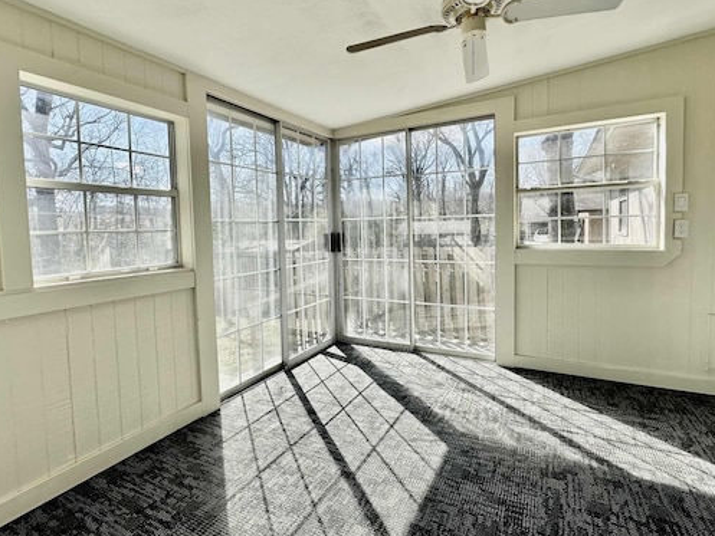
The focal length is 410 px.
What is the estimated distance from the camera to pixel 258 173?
11.4 feet

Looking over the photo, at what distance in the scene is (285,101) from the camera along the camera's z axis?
11.1ft

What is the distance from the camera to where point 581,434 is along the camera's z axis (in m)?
2.61

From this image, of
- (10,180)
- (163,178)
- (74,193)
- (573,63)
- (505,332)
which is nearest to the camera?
(10,180)

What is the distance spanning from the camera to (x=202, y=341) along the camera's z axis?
2.93m

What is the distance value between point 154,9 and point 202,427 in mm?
2502

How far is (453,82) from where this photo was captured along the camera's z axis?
10.8 feet

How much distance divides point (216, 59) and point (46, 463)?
2.45m

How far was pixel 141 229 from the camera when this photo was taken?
2.57m

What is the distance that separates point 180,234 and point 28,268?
3.15 feet

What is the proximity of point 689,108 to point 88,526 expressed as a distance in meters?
4.53

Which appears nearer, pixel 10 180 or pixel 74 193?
pixel 10 180

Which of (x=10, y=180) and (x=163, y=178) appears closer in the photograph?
(x=10, y=180)

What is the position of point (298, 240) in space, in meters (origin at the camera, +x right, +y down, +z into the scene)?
(-0.58, -0.28, 4.01)

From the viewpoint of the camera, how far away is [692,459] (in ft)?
7.66

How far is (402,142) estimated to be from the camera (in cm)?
413

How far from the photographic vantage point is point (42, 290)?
2007mm

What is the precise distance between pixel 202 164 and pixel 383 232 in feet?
6.74

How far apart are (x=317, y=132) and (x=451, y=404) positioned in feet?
9.39

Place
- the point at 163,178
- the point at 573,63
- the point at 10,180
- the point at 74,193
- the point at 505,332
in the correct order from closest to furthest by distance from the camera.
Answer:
the point at 10,180, the point at 74,193, the point at 163,178, the point at 573,63, the point at 505,332

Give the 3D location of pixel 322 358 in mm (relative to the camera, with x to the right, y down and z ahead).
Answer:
(-350, 904, 4170)

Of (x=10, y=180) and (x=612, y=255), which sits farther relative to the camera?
(x=612, y=255)

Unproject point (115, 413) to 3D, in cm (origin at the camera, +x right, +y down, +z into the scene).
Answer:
(-141, 84, 240)
